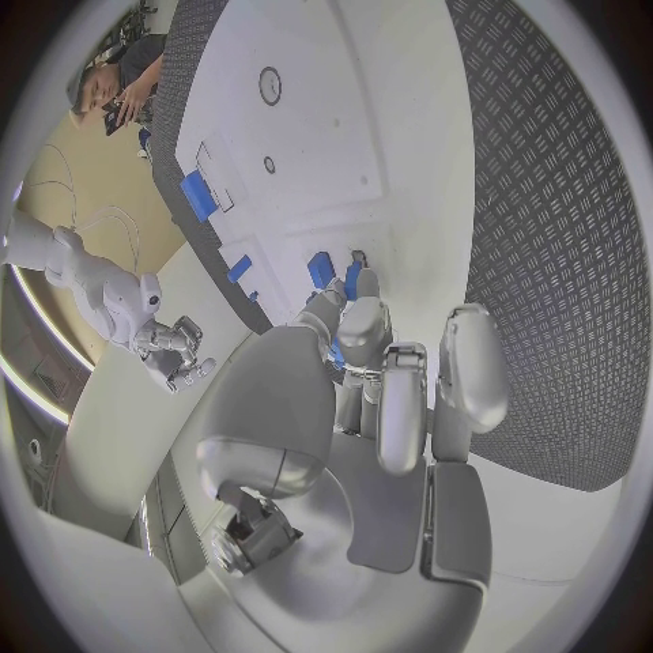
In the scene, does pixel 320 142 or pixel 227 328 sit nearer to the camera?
pixel 320 142

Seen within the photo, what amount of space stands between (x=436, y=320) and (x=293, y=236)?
14.0 cm

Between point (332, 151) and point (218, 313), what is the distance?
151.4cm

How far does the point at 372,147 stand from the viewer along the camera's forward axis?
0.080 m

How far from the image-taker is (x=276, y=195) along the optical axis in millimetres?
144

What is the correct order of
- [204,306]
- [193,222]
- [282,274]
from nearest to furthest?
1. [282,274]
2. [193,222]
3. [204,306]

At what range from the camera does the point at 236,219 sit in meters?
0.216

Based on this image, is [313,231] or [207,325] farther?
[207,325]

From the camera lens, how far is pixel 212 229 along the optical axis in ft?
0.955

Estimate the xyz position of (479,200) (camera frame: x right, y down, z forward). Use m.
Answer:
(0.081, -0.056, 0.071)

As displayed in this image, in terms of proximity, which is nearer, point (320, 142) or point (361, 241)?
point (320, 142)

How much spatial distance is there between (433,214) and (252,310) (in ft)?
1.438

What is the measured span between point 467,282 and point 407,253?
0.156ft

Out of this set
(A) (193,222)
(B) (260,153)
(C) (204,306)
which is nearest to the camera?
(B) (260,153)

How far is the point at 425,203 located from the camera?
0.285 ft

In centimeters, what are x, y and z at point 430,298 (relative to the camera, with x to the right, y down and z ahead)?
(7.4, -1.8, 12.4)

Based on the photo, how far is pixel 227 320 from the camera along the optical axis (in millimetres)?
1408

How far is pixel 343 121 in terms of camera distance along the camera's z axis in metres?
0.077

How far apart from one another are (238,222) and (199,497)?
1.386 meters

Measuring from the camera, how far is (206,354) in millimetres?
1284

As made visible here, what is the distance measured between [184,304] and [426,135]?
1.498 meters

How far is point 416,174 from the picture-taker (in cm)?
8.0

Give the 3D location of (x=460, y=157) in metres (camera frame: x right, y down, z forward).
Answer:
(0.063, -0.066, 0.061)
